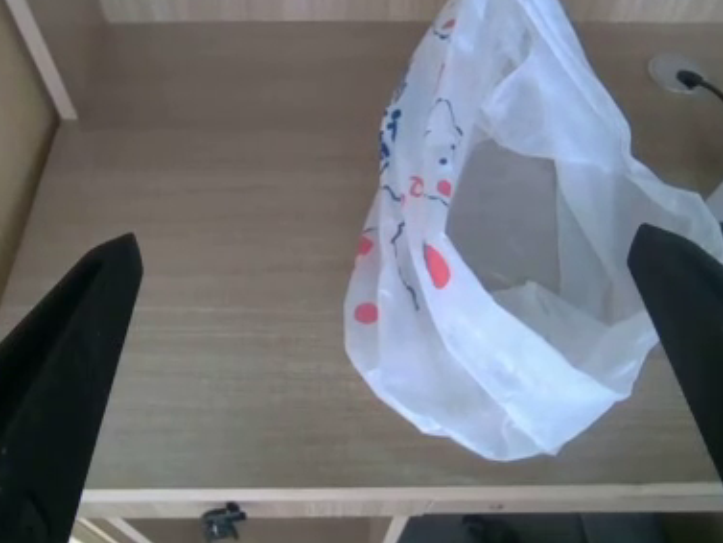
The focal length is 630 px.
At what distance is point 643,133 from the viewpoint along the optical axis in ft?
1.946

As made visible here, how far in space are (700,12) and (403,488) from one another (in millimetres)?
578

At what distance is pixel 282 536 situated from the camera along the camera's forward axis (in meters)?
0.940

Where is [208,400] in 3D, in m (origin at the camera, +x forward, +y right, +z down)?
(0.419, -0.104, 0.086)

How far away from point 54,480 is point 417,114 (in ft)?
1.218

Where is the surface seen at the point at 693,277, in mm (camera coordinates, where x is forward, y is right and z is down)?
(109, 54, 1)

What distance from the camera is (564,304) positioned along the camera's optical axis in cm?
46.7

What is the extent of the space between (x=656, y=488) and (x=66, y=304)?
16.41 inches

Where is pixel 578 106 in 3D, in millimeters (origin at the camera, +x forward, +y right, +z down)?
(519, 168, -129)

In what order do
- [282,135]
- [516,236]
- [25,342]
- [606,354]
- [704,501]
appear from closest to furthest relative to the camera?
[25,342] → [606,354] → [704,501] → [516,236] → [282,135]

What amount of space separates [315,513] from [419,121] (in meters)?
0.273

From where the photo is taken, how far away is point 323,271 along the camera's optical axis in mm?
483

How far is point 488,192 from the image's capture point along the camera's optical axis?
0.537 meters

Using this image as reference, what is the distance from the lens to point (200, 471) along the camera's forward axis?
1.291 feet

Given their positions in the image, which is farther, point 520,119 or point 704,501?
point 520,119

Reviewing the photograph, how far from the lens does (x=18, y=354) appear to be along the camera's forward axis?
8.8 cm

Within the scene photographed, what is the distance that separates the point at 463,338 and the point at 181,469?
0.629 feet

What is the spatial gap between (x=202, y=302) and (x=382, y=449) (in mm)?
166

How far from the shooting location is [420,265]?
380mm

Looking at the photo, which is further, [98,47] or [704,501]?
[98,47]

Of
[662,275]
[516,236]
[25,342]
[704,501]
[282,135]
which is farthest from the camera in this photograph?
[282,135]

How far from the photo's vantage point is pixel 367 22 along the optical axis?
0.655 meters

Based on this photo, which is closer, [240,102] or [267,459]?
[267,459]
